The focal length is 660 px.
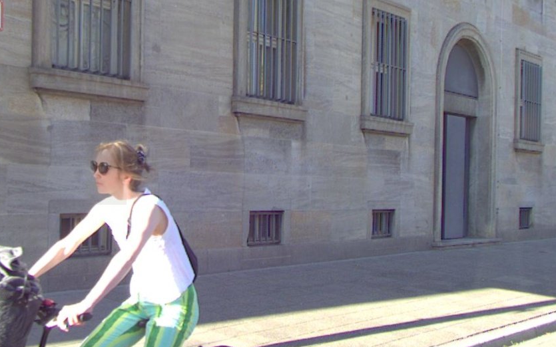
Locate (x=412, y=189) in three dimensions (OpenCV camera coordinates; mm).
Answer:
(2583, 300, 13743)

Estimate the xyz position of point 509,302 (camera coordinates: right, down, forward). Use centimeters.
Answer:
(283, 156, 883)

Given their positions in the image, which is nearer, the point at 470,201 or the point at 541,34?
the point at 470,201

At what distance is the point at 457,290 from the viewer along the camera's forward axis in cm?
929

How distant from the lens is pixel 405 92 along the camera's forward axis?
44.3ft

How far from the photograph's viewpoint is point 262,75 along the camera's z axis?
10610 millimetres

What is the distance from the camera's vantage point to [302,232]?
11.1 metres

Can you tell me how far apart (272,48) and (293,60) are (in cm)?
40

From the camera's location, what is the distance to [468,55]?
16023mm

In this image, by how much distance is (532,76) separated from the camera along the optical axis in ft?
59.8

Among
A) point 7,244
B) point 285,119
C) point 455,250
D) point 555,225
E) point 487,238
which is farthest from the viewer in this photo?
point 555,225

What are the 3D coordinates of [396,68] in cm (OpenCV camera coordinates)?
(225, -199, 1362)

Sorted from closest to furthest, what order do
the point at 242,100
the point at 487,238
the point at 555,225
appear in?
the point at 242,100, the point at 487,238, the point at 555,225

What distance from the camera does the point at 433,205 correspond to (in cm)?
1438

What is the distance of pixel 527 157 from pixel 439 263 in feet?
24.1

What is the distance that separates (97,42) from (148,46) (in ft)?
2.22

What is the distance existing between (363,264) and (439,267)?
130cm

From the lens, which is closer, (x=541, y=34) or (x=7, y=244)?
(x=7, y=244)

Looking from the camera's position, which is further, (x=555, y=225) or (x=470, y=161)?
(x=555, y=225)

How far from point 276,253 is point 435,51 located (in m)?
6.12

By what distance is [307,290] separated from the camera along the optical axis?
8.52 m

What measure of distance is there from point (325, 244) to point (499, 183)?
6686 millimetres

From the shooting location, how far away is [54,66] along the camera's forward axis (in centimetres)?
752
